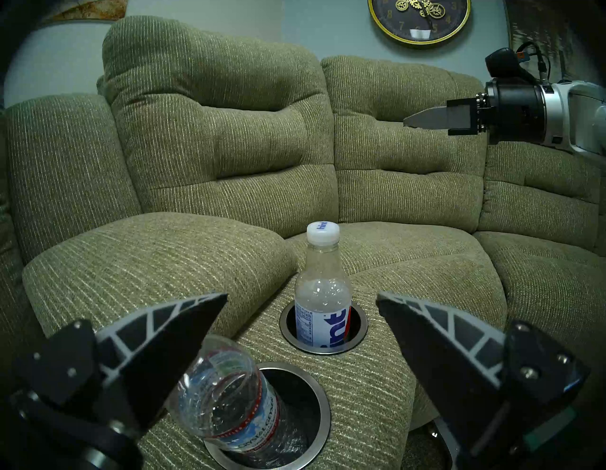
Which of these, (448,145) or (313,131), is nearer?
(313,131)

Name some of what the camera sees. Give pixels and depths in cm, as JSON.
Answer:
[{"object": "crinkled bottle", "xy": [226, 396], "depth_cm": 11.9}, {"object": "capped bottle", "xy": [322, 294], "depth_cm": 24.4}]

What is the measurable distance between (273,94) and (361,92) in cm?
34.5

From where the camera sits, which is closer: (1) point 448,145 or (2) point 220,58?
(2) point 220,58

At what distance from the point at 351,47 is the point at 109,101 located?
1404mm

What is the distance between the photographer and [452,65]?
1.095 metres

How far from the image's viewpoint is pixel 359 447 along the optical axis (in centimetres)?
14.9

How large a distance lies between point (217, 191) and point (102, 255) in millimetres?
379

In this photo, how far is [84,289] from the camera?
18.7 centimetres

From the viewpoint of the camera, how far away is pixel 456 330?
67 millimetres

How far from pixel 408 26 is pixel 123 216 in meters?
1.645

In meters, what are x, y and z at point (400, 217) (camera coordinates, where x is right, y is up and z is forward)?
(0.380, 0.061, 0.864)

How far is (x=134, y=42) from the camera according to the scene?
0.417m

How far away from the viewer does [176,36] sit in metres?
0.464

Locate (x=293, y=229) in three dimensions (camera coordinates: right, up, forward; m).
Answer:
(-0.024, 0.013, 0.719)

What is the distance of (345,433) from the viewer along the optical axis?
0.522ft

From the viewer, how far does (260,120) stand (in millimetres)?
655

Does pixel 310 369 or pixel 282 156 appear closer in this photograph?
pixel 310 369
